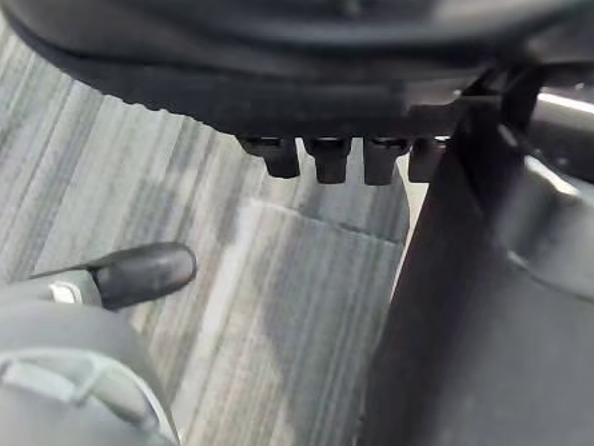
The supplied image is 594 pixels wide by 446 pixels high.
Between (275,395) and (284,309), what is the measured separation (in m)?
0.117

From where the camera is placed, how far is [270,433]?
1.835ft

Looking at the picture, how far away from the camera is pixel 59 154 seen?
537mm

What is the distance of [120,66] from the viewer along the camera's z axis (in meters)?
0.060

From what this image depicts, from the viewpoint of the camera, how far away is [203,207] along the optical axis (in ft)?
1.814

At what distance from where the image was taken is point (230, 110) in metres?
0.073

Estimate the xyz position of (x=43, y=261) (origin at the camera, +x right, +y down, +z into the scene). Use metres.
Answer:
(-0.305, 0.045, 0.535)

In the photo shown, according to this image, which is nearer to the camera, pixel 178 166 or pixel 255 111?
pixel 255 111

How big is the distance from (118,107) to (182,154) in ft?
0.317

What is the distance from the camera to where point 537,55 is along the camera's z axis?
45 millimetres

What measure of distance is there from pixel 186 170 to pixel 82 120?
0.449ft

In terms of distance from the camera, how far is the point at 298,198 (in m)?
0.567

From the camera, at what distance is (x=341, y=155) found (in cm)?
12.3

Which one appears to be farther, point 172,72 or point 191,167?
point 191,167

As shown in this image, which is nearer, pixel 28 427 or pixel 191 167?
pixel 28 427

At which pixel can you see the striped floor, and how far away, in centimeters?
(68,171), 53.8 centimeters

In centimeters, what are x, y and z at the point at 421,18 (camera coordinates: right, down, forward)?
(1.4, -2.4, 4.4)
